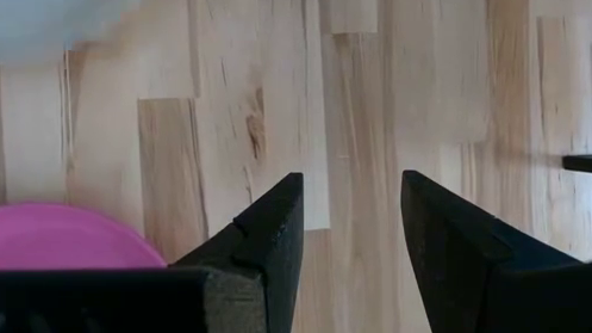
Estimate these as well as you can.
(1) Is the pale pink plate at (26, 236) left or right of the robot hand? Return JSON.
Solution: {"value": "left"}
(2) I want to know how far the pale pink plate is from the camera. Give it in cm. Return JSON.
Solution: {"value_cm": 24.9}
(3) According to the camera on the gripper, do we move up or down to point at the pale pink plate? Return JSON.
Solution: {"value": "down"}
